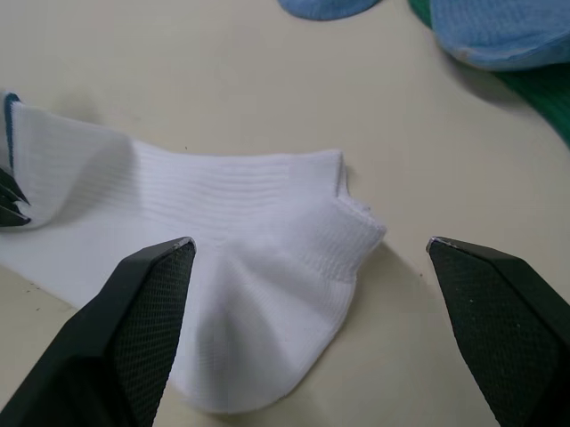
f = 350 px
[request] From the camera, how far is point (28, 130) in cm?
[reply] I'd say 13.9 cm.
[request] quick q: point (326, 382) under 20 cm from the cam? Answer yes or no.
[reply] yes
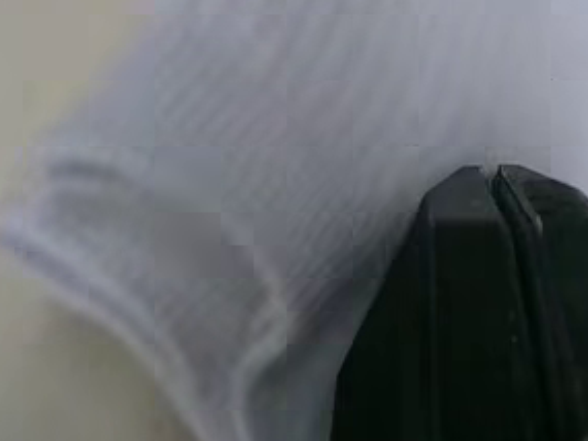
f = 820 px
[request] From the camera, how far is point (570, 99) in cm?
[reply] I'd say 9.4 cm.
[request] quick q: point (456, 250) under 3 cm from the cam? Answer yes or no.
[reply] no
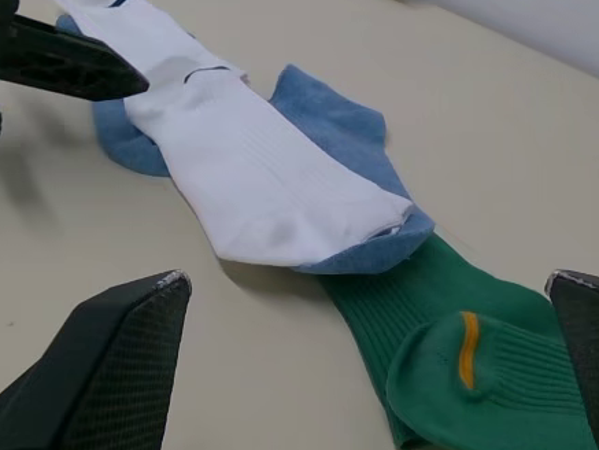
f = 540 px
[request] From the camera, how far is point (167, 121) in cm?
[reply] I'd say 30.0 cm.
[request] quick q: point (476, 365) under 15 cm from the cam? Answer yes or no.
[reply] no
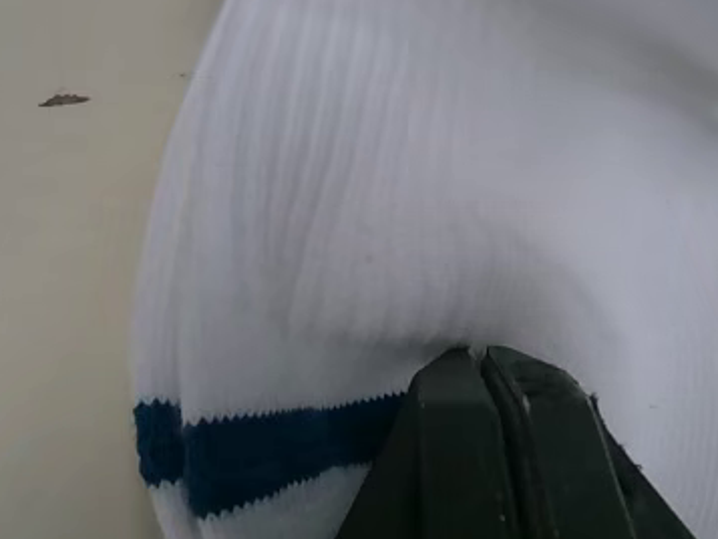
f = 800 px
[request] From the camera, how far is point (306, 87) in cm?
[reply] I'd say 9.3 cm.
[request] quick q: point (268, 381) under 20 cm from the cam? Answer yes or no.
[reply] yes
